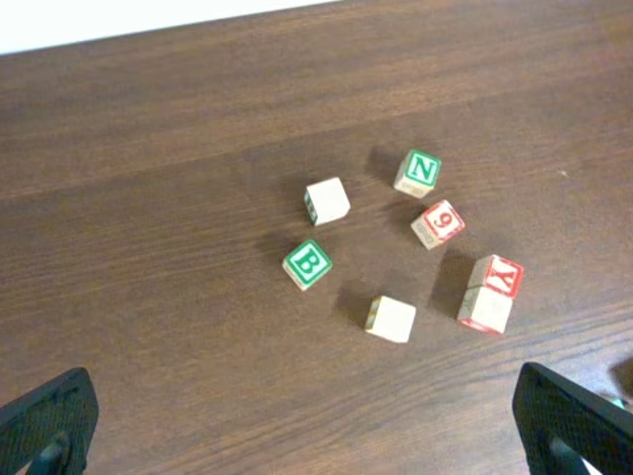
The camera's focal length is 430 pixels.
<question>Cutting the print down the middle and keeping only the right piece, would you still have most of the pale outlined cube at (417, 177)?</question>
<answer>Yes.</answer>
<question>Printing this photo line by line beginning at the top, would the pale outlined cube at (417, 177) start printing later than the pale block at (391, 318)?</question>
<answer>No.</answer>
